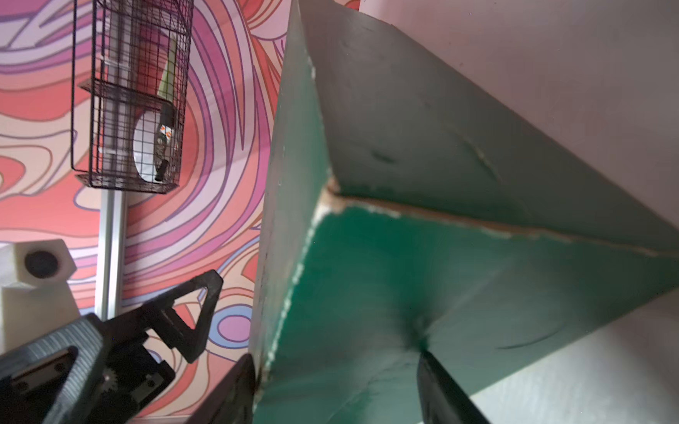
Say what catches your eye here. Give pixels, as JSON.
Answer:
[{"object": "box", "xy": [380, 276]}]

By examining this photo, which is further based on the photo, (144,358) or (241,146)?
(241,146)

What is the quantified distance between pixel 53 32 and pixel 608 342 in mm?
683

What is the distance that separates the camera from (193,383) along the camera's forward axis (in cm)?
55.7

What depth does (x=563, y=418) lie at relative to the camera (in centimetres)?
10.0

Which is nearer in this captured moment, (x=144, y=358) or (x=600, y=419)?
(x=600, y=419)

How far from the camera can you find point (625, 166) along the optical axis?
0.308 ft

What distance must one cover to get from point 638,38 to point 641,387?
0.369 ft

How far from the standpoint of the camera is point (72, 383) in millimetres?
120

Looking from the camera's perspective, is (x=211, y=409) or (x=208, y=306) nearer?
(x=211, y=409)

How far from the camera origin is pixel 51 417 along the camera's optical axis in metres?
0.117

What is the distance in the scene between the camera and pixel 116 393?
6.85 inches

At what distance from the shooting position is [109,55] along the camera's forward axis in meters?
0.396

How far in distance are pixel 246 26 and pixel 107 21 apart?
0.656 ft

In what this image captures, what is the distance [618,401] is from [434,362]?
2.60 inches

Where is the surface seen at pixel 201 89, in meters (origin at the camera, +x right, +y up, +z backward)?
(-0.243, 0.200, -0.460)

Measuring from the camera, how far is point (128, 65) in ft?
1.328

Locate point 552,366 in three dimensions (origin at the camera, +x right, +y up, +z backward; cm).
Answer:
(8.8, -5.9, -10.6)
